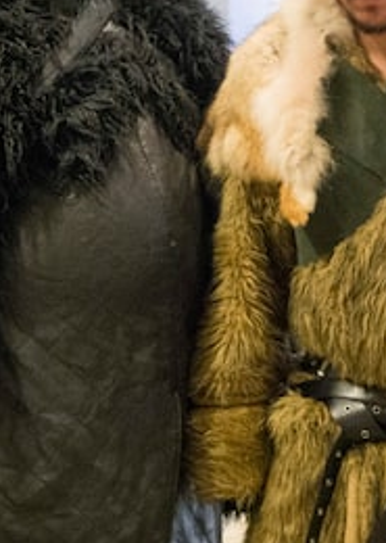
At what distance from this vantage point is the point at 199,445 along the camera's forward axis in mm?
2031

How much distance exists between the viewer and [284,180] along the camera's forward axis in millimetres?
1919

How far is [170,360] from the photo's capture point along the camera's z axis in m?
2.01

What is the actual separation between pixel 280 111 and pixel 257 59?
11 centimetres

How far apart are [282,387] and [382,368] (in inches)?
8.0

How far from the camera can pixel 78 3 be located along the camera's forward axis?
1.99 meters

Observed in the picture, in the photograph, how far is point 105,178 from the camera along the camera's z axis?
194 cm

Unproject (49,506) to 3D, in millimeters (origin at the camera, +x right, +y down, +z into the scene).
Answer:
(-186, 303, 1988)

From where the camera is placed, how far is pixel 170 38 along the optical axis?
208 centimetres

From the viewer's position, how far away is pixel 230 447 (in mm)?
1995

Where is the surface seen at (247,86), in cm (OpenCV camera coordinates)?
(7, -23, 197)

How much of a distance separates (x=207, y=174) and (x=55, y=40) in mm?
263

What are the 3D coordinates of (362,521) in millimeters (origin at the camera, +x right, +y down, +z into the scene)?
(212, 313, 1926)

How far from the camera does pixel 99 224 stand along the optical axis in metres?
1.93

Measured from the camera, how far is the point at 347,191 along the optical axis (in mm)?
1892

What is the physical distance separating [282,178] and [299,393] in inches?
11.1

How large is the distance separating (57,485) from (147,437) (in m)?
0.13

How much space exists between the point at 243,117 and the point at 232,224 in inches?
5.3
